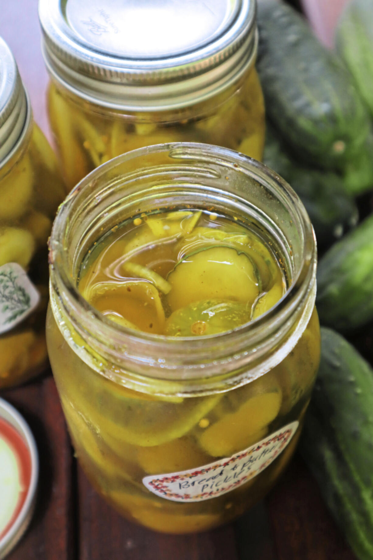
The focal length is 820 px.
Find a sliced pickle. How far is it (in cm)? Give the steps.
Location: (145, 418)
Edges: (90, 420), (209, 411)
Size in pixels = √((209 − 90)² + (420 − 411)²) = 119 px
Actual size ≈ 3.9 cm
Depth = focal length × actual size / size in pixels = 820 × 3.9 / 119 = 26.9 cm
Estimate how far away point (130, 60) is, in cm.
30.4
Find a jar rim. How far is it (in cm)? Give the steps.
Location: (165, 344)
Edges: (51, 270), (313, 292)
Size in pixels = √((313 − 51)² + (292 − 270)²) = 263 px
Actual size ≈ 8.1 cm
Depth = focal length × actual size / size in pixels = 820 × 8.1 / 263 = 25.3 cm
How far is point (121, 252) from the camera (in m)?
0.31
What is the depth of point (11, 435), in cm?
38.0
